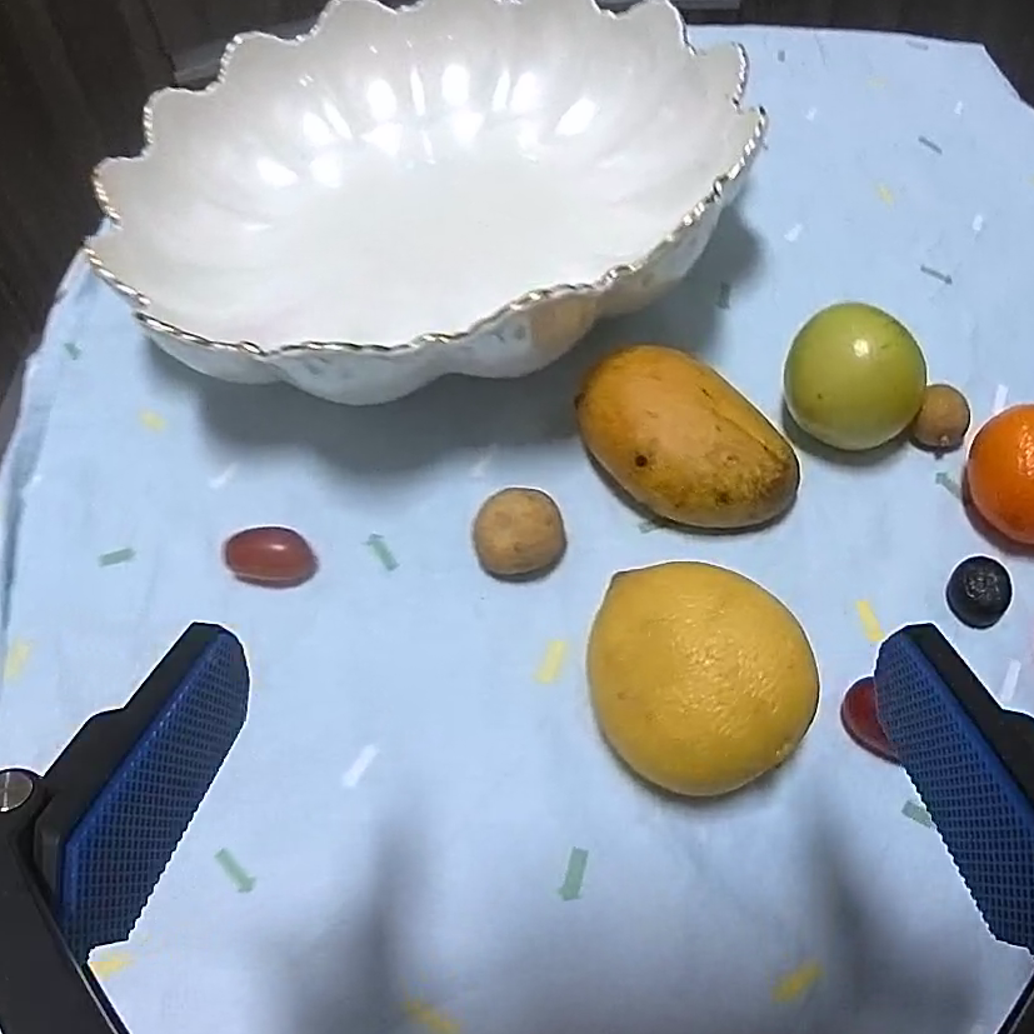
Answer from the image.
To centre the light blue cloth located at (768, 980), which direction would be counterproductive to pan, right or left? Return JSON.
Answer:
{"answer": "left"}
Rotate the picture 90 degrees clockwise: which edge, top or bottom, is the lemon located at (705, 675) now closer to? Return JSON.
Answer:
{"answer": "bottom"}
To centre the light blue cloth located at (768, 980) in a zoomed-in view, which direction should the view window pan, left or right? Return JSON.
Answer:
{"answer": "right"}
